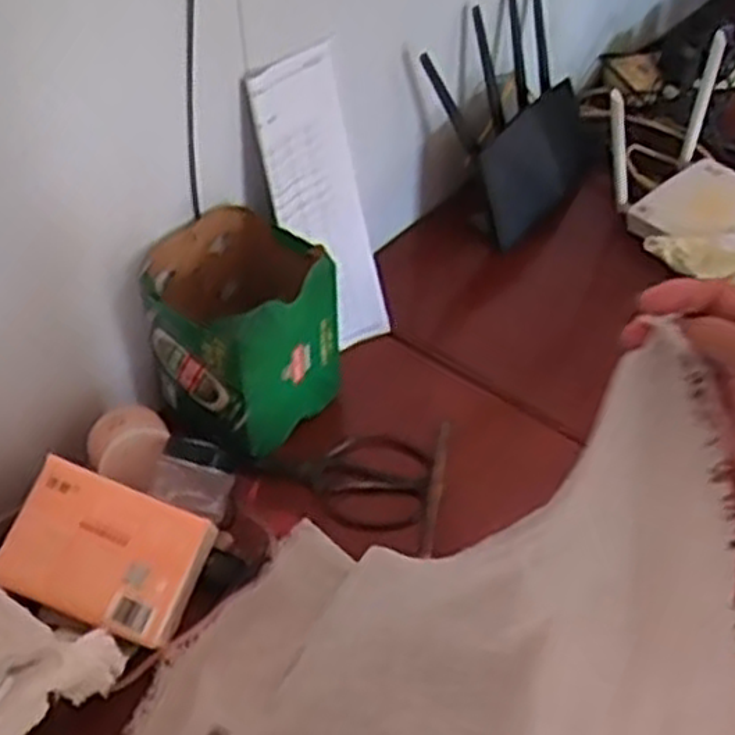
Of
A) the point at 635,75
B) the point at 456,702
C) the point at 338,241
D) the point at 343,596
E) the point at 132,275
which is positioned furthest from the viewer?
the point at 635,75

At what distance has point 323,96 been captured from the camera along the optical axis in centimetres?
89.5

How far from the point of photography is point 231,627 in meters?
0.749

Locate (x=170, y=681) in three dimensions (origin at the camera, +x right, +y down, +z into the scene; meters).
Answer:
(-0.152, 0.242, 0.733)

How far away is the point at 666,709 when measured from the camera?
521 millimetres

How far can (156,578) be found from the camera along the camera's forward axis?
0.713 m

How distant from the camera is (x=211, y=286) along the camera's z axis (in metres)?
0.898

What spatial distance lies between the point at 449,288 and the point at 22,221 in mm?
564

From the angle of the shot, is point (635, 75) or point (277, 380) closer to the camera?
point (277, 380)

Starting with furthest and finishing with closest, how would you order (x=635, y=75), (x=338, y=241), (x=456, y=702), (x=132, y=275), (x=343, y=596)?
(x=635, y=75)
(x=338, y=241)
(x=132, y=275)
(x=343, y=596)
(x=456, y=702)

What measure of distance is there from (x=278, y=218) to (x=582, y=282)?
37.7cm

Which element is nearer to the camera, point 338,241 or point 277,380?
point 277,380

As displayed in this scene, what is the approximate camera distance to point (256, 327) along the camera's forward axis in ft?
2.551

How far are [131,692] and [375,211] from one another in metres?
0.644

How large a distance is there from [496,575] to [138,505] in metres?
0.277

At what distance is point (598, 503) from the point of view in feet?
1.943

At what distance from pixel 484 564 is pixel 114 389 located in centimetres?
37.0

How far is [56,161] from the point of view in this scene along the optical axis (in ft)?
2.497

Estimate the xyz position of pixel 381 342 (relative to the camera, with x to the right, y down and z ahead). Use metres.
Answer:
(0.015, -0.026, 1.007)

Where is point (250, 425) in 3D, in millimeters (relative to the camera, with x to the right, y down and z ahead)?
(-104, 52, 846)

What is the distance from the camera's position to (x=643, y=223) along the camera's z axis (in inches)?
42.97

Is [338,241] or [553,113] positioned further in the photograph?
[553,113]

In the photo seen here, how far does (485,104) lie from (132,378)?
49.6 centimetres
